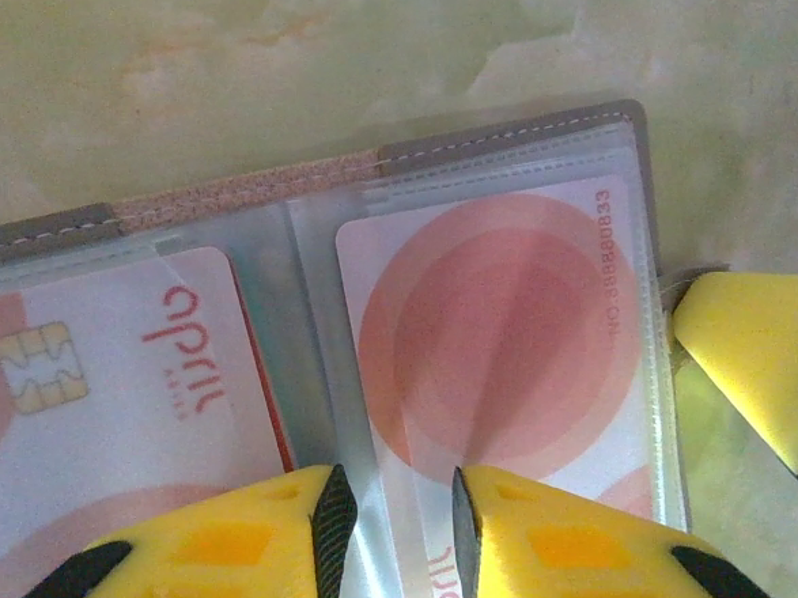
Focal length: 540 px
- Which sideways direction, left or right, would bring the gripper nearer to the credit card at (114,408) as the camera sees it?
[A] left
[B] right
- A
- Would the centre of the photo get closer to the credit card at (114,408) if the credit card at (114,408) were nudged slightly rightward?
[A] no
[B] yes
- B
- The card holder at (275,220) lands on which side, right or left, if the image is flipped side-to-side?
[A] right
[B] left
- A
